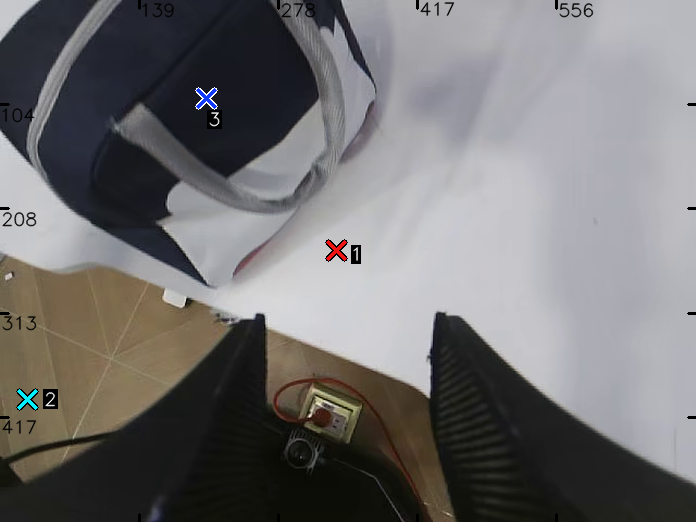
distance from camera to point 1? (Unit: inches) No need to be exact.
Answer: About 18 in
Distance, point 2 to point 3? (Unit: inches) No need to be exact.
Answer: About 54 in
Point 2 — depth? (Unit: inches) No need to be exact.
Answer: About 53 in
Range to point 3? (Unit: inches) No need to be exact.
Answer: About 12 in
